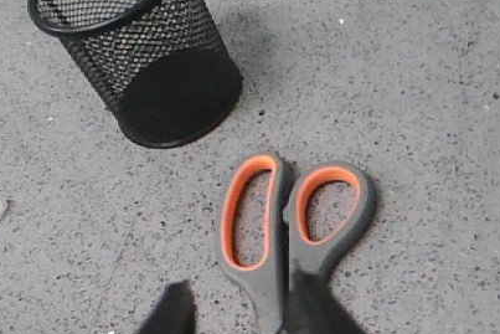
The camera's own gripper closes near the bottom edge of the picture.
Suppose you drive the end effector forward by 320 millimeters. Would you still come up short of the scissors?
No
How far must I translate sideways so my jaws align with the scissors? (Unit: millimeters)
The side-to-side move that centers the gripper on the scissors is 10 millimeters right.
